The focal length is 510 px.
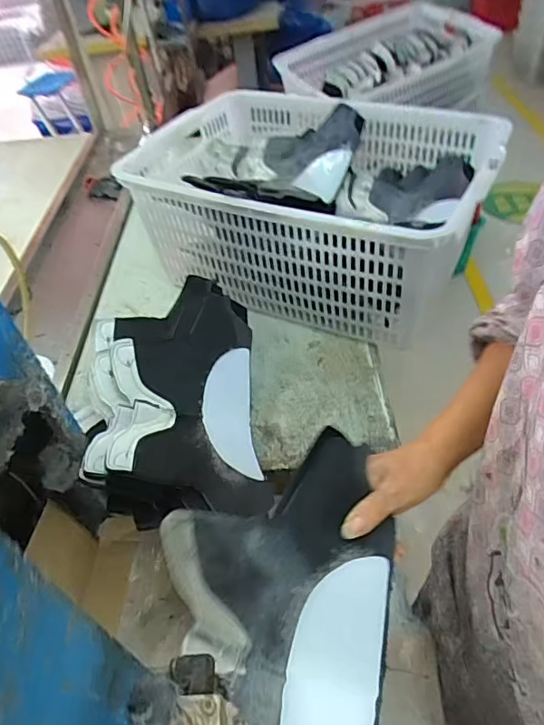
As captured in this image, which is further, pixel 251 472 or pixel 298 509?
pixel 251 472

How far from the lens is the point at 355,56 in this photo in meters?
1.715

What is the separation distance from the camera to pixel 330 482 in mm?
424

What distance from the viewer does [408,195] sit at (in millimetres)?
913

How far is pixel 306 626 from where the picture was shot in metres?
0.413

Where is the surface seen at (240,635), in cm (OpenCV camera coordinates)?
(-2.7, 23.9, 44.6)

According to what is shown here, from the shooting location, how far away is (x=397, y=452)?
428 mm

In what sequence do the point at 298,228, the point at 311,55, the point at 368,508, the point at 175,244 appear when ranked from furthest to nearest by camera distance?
the point at 311,55
the point at 175,244
the point at 298,228
the point at 368,508

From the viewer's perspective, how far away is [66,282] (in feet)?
3.481

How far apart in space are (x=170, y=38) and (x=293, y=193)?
2.047 m

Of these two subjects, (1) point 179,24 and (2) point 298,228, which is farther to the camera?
(1) point 179,24

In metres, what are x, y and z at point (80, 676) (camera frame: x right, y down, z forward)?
(-0.069, 0.112, 0.182)

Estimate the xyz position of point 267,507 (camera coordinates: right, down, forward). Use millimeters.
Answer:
(-5, 177, 622)

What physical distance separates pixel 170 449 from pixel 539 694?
17.95 inches

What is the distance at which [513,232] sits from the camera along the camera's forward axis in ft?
6.742

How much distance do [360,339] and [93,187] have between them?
0.856m

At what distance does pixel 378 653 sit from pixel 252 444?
0.338m

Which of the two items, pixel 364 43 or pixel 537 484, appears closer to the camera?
pixel 537 484

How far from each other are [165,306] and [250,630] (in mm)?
671

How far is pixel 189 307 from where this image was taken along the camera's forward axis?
779 millimetres

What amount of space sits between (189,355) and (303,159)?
45.1 cm

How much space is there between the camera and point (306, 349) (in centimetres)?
85.0

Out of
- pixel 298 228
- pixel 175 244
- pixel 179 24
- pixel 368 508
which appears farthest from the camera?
pixel 179 24
